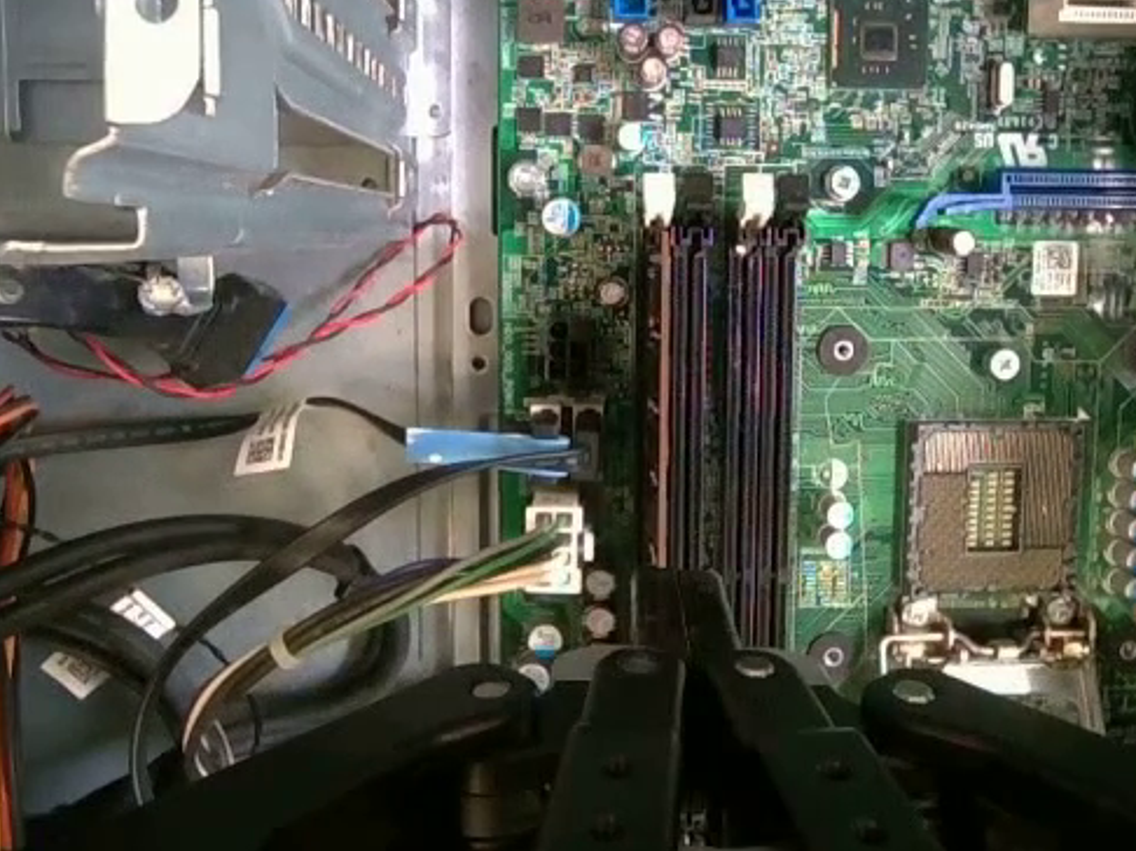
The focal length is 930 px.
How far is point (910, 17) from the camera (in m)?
0.21
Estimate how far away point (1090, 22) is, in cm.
19.9
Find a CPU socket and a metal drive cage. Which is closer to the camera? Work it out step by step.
CPU socket: pixel (989, 501), depth ≈ 22.1 cm
Metal drive cage: pixel (146, 24), depth ≈ 6.5 cm
Depths: 6.5 < 22.1
Closer: metal drive cage
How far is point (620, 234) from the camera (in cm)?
21.0
